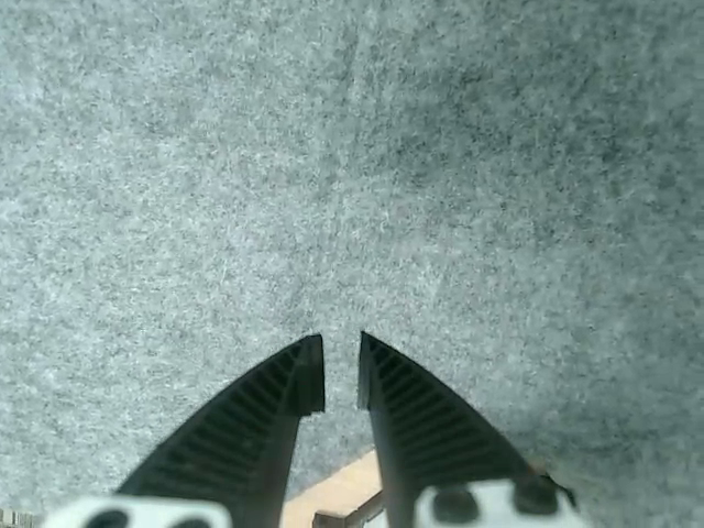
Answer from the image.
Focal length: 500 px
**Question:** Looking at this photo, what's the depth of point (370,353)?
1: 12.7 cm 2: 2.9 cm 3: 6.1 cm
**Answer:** 1: 12.7 cm

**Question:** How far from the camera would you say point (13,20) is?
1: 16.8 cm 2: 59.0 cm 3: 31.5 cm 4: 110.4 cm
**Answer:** 1: 16.8 cm

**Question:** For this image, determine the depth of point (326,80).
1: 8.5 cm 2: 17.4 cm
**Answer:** 2: 17.4 cm

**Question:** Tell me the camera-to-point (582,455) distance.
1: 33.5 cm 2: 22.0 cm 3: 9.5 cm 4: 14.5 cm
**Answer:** 2: 22.0 cm

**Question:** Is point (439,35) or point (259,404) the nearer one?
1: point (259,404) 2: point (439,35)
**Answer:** 1: point (259,404)

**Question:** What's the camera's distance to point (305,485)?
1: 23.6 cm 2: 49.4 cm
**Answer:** 1: 23.6 cm

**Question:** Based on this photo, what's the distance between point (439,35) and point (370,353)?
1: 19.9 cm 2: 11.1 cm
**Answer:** 2: 11.1 cm

